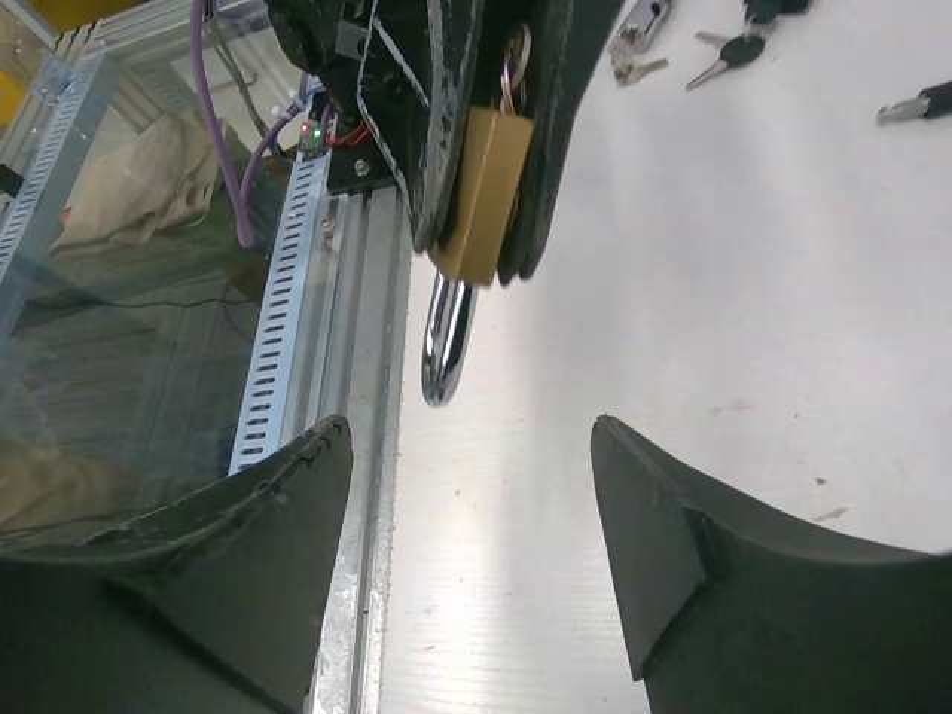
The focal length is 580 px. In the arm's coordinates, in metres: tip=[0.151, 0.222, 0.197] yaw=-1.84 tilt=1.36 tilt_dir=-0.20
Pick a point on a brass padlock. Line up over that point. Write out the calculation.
Brass padlock: pixel (464, 253)
Where the gripper would land: (581, 545)
Offset right in the picture ≈ 0.008 m (measured in the arm's xy plane; from this camera angle, the point appears left of the landing spot)
Offset up in the picture ≈ 0.032 m
Picture right, in the arm's axes = (cos(yaw), sin(yaw)) = (cos(-1.84), sin(-1.84)) = (-0.266, -0.964)
Picture up, in the arm's axes = (-sin(yaw), cos(yaw)) = (0.964, -0.266)
Move = offset right * picture right + offset up * picture up = 0.008 * (-0.266, -0.964) + 0.032 * (0.964, -0.266) = (0.029, -0.016) m
New position = tip + move = (0.151, 0.222) + (0.029, -0.016) = (0.180, 0.206) m
Length of the move = sqrt(0.029^2 + (-0.016)^2) = 0.033 m
Lined up to begin with (within 0.02 m)? 0.033 >= 0.02, so no
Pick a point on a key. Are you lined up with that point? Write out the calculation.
Key: pixel (738, 52)
Where the gripper would land: (581, 545)
Offset right in the picture ≈ 0.141 m
Offset up in the picture ≈ 0.331 m
Picture right, in the arm's axes = (cos(yaw), sin(yaw)) = (cos(-1.84), sin(-1.84)) = (-0.266, -0.964)
Picture up, in the arm's axes = (-sin(yaw), cos(yaw)) = (0.964, -0.266)
Move = offset right * picture right + offset up * picture up = 0.141 * (-0.266, -0.964) + 0.331 * (0.964, -0.266) = (0.282, -0.224) m
New position = tip + move = (0.151, 0.222) + (0.282, -0.224) = (0.433, -0.002) m
Length of the move = sqrt(0.282^2 + (-0.224)^2) = 0.360 m
Lined up (within 0.02 m)? 0.360 >= 0.02, so no
